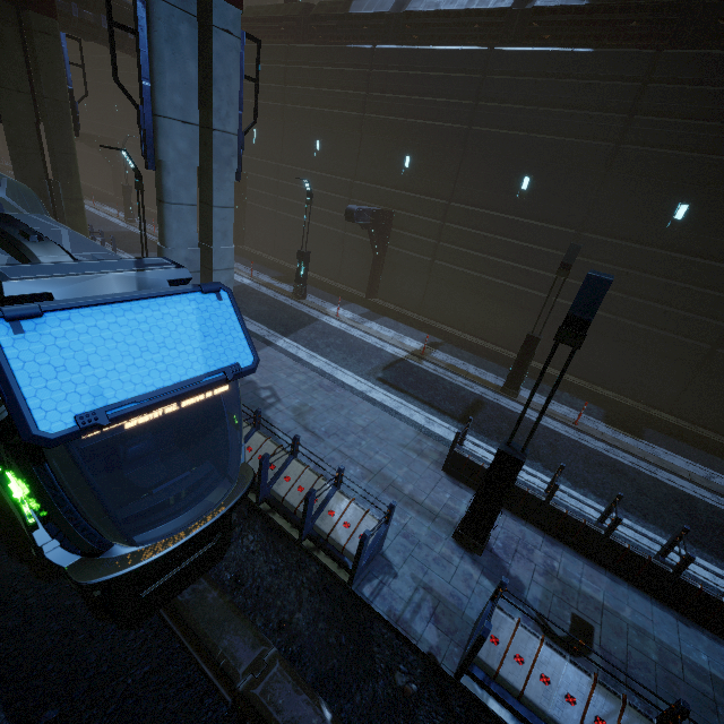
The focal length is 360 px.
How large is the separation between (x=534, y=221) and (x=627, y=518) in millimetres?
12336

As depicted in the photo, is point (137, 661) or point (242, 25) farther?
point (242, 25)

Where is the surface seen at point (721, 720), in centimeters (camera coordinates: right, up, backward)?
(554, -552, -558)

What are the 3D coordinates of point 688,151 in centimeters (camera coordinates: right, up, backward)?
(1148, 742, -1273)

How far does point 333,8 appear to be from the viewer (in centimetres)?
1909

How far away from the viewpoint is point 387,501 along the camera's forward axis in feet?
26.7

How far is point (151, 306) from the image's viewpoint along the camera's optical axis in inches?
167

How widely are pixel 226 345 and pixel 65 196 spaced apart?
54.7 feet

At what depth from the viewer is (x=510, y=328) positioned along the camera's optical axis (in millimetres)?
17859

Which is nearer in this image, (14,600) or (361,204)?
(14,600)

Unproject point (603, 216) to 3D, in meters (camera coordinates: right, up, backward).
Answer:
(9.73, 5.86, -14.59)

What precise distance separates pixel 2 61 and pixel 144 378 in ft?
56.0

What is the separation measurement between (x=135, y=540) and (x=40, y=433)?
6.85ft

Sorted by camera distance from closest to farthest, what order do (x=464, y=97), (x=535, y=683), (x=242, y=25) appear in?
(x=535, y=683)
(x=464, y=97)
(x=242, y=25)

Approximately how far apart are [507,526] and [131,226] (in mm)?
29533

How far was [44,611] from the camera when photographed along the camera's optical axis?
19.9ft

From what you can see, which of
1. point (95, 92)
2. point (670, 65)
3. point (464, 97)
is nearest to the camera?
point (670, 65)

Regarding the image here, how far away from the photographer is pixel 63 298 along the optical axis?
3873 mm

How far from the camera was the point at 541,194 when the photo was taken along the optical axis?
614 inches

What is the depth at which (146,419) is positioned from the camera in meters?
4.25

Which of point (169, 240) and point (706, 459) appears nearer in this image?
point (169, 240)

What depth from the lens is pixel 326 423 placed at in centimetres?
1018

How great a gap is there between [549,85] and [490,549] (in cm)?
1693
